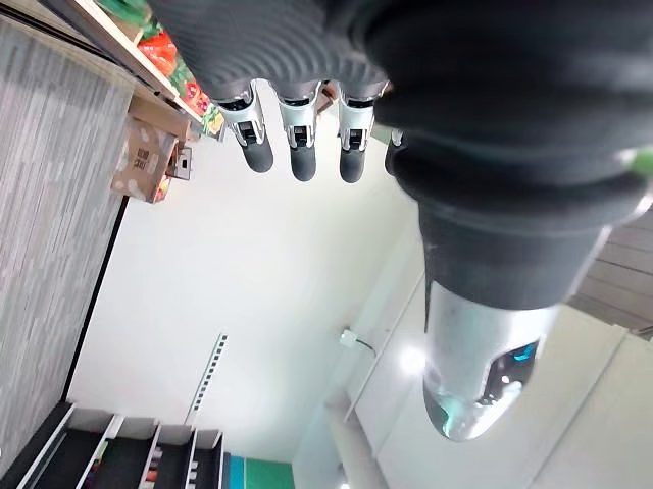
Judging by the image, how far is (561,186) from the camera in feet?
0.18

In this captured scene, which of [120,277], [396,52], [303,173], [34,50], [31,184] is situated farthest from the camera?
[120,277]

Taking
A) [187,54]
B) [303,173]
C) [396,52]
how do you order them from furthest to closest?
[303,173], [187,54], [396,52]

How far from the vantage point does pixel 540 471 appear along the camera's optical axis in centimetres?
148.5

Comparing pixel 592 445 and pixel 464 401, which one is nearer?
pixel 464 401

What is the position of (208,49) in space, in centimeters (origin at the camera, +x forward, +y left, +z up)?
(7.7, 3.2, 5.1)

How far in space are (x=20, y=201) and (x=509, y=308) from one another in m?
1.72

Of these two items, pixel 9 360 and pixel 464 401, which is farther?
pixel 9 360

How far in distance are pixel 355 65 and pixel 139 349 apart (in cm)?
283.7

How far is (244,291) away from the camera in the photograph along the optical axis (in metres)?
2.44

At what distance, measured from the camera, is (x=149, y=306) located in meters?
2.31

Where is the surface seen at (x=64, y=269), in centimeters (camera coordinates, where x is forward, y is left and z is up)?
(173.9, 153.6, -8.6)

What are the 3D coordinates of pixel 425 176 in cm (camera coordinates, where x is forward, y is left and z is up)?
(6.7, -1.9, 1.7)

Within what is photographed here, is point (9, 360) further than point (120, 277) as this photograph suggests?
No

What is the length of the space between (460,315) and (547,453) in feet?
6.44

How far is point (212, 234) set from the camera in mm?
2305

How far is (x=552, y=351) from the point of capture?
5.270 ft

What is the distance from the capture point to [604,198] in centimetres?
5.4

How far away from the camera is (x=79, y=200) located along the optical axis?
1630mm

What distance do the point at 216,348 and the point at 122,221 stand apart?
117.3 cm

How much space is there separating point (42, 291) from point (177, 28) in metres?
2.14

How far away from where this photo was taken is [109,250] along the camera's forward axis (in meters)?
2.17

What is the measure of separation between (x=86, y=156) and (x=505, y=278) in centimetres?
203.1
